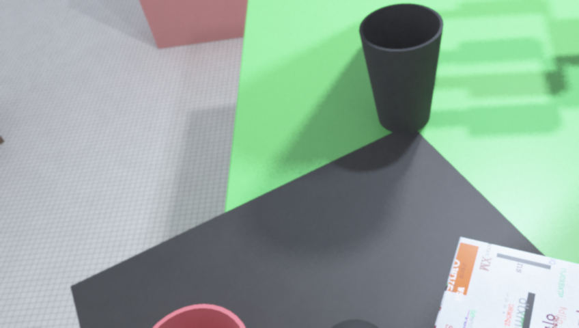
Question: At what distance from the camera does the spot at pixel (440, 71) appear (millimetres)? Answer in JSON.
Answer: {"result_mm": 668}

Question: How far into the scene is the spot at pixel (213, 54), counting from the camera (millimetres)? Answer in JSON.
Answer: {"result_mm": 2082}

Question: How much distance separates the camera from the spot at pixel (382, 121) (millimetres)? Answer in JSON.
Answer: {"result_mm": 614}

Question: From this vantage point, how far off is the cup at (402, 69) (millimetres)? Answer in JSON.
Answer: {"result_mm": 537}

Question: Looking at this photo, is the spot at pixel (283, 247) farther from the camera than the spot at pixel (349, 54)? Answer in JSON.
Answer: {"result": false}

Question: How far is the spot at pixel (354, 236) from me, looking through this camera (millimetres)? Answer in JSON.
Answer: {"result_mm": 531}

Question: Could you estimate how far the spot at pixel (498, 303) is from the camera (millimetres)? Answer in JSON.
Answer: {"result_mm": 256}

